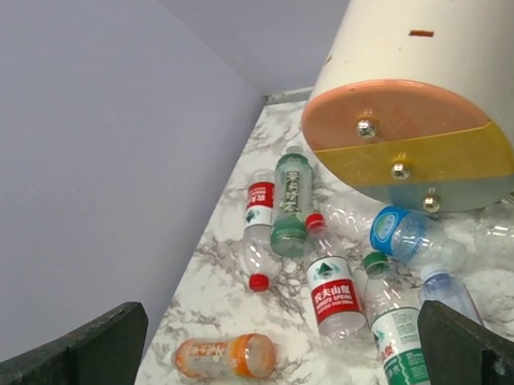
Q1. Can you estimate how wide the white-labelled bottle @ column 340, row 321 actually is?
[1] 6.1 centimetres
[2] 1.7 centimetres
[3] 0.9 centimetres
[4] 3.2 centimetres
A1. [1] 6.1 centimetres

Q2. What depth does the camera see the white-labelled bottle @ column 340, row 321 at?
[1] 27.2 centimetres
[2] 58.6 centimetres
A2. [2] 58.6 centimetres

